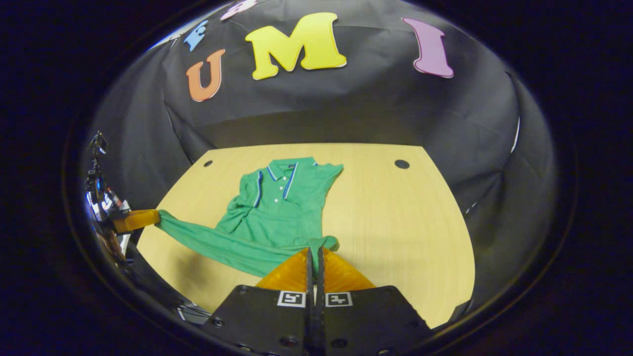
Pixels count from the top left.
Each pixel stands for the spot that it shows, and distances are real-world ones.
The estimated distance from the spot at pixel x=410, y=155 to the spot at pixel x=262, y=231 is 58.6 centimetres.
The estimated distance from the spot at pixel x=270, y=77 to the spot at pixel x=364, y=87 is 32.9 centimetres.
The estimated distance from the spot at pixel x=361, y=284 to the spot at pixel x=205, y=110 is 89.2 centimetres.
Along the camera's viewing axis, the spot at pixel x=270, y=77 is 43.1 centimetres out.
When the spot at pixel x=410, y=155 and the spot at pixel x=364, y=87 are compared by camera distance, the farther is the spot at pixel x=410, y=155.
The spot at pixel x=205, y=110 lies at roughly 55.7 centimetres from the camera.
